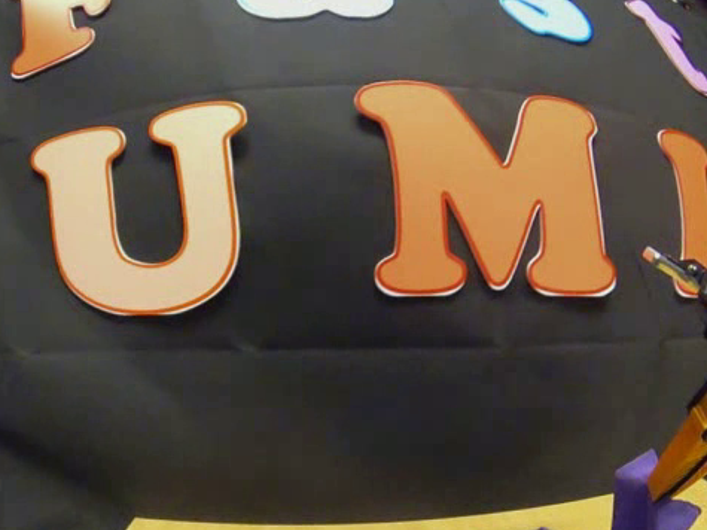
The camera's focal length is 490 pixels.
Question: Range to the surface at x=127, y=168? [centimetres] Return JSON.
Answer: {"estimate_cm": 63.4}

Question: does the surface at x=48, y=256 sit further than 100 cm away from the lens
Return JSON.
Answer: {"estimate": false}

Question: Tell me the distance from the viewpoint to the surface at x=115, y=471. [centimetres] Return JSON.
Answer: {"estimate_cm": 63.7}

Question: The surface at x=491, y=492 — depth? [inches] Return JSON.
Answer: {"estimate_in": 27.9}

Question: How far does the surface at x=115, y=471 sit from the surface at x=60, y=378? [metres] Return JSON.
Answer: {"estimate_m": 0.205}

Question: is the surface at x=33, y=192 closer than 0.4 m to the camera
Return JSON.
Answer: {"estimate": false}

